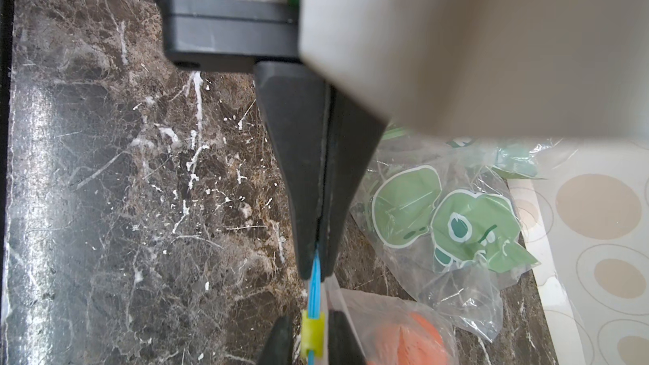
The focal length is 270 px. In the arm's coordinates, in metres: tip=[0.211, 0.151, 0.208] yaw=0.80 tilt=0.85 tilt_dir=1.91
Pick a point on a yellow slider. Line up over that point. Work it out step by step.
Yellow slider: pixel (313, 333)
Spot straight below the gripper: (311, 323)
Error right in the picture ≈ -0.003 m
Error up in the picture ≈ -0.001 m
Picture right, in the arm's axes = (cos(yaw), sin(yaw)) = (cos(0.80), sin(0.80)) = (0.697, 0.717)
Picture up, in the arm's axes = (-sin(yaw), cos(yaw)) = (-0.717, 0.697)
Move = error right × picture right + error up × picture up = -0.003 × (0.697, 0.717) + (-0.001) × (-0.717, 0.697) = (-0.001, -0.003) m
New position = tip + move = (0.211, 0.151) + (-0.001, -0.003) = (0.210, 0.148) m
Distance to move = √((-0.001)² + (-0.003)²) = 0.003 m
Lined up before the move (within 0.02 m)? 0.003 < 0.02, so yes
